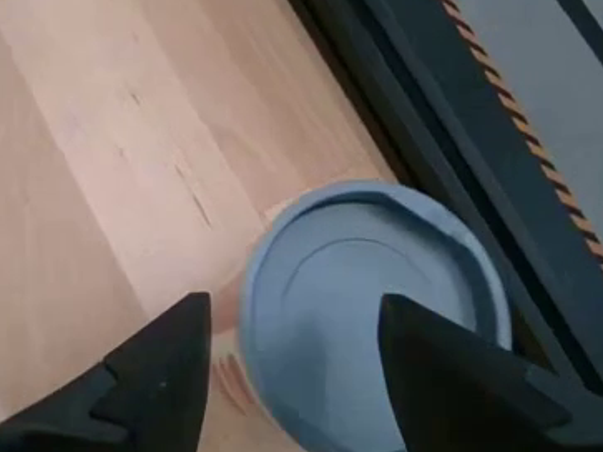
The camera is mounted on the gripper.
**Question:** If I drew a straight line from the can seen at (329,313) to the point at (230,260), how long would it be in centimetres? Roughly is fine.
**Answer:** 6

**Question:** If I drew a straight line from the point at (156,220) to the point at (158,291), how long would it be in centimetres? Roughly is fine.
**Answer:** 2

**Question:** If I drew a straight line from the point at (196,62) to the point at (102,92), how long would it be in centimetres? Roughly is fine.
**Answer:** 4

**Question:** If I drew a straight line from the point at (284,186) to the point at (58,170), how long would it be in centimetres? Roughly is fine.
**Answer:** 7

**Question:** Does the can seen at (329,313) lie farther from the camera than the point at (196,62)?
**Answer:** No

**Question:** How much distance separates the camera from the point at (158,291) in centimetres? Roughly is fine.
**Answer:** 17

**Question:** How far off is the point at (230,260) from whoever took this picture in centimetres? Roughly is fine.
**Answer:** 17

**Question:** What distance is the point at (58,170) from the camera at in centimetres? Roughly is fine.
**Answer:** 17

